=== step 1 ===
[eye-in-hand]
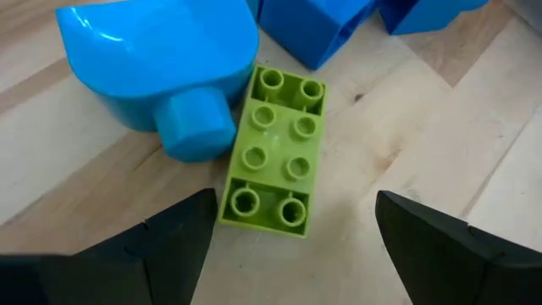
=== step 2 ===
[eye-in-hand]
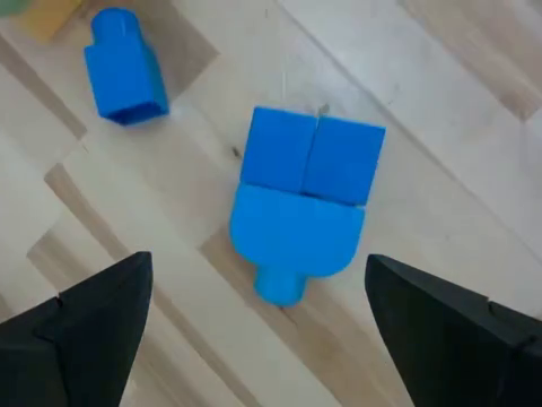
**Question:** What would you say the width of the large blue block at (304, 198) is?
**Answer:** roughly 5.8 cm

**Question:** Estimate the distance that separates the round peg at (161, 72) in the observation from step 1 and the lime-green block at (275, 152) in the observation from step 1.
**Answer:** roughly 4.7 cm

